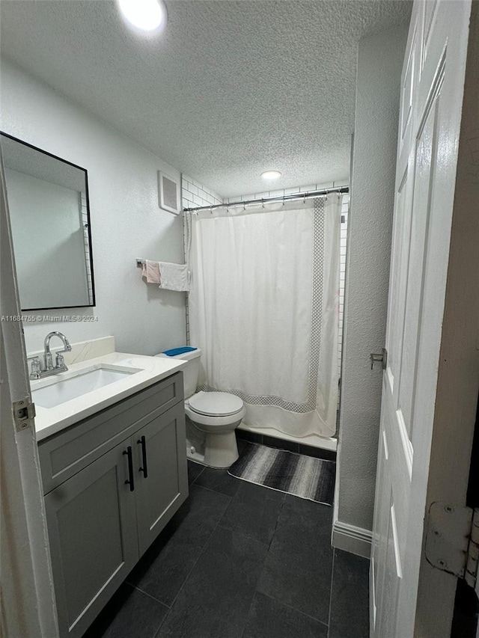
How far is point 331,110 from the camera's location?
1458 millimetres

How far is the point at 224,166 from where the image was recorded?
2104 millimetres

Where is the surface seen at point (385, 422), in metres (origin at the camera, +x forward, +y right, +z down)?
(0.89, 0.50, 0.36)

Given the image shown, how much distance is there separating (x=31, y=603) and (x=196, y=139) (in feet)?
7.10

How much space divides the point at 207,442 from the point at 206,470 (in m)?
0.18

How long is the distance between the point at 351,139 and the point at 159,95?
1.22 m

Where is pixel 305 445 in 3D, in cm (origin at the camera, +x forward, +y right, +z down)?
(200, 51, 98)

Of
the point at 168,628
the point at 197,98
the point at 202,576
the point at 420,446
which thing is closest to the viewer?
the point at 420,446

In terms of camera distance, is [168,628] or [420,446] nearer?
[420,446]

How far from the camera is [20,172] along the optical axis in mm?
1197

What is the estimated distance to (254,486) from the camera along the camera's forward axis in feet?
5.50

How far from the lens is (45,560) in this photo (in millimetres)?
593

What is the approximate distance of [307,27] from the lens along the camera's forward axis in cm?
101

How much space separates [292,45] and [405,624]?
1.73m

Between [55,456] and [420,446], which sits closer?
[420,446]

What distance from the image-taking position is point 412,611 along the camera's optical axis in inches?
13.5

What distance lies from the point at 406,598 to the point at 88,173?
6.56ft

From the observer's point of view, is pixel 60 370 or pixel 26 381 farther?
pixel 60 370

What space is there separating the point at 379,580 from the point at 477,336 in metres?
0.91

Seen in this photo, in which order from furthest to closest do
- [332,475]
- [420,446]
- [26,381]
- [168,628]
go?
[332,475], [168,628], [26,381], [420,446]

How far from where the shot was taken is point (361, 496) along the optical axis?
4.09 ft

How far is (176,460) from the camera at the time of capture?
4.50 ft

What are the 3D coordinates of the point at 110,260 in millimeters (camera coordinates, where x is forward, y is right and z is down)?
(1631, -812, -367)
